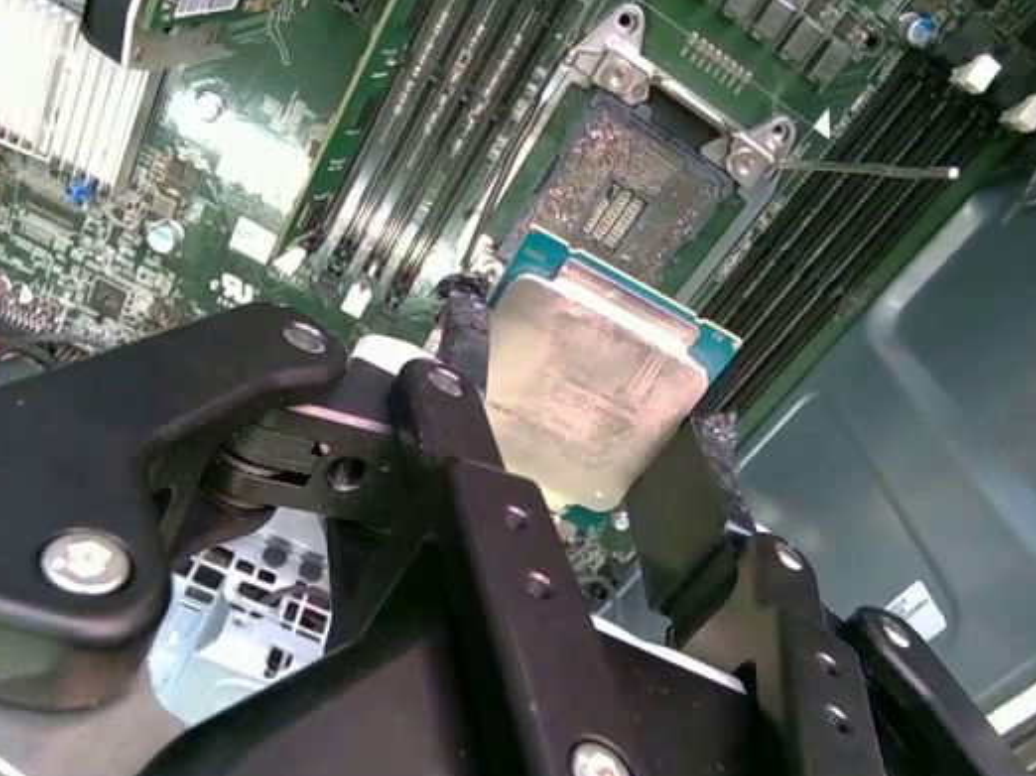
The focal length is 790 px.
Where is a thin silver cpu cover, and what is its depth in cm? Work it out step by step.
Location: (594, 378)
Opposite edges: (495, 318), (660, 445)
Size in the image = sqrt((660 - 495)**2 + (445 - 318)**2) = 208 px
Actual size ~ 4.1 cm
Distance = focal length * actual size / size in the image = 790 * 4.1 / 208 = 15.6 cm
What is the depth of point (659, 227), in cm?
24.8
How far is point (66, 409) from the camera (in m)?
0.074
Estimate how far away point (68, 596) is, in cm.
5.8
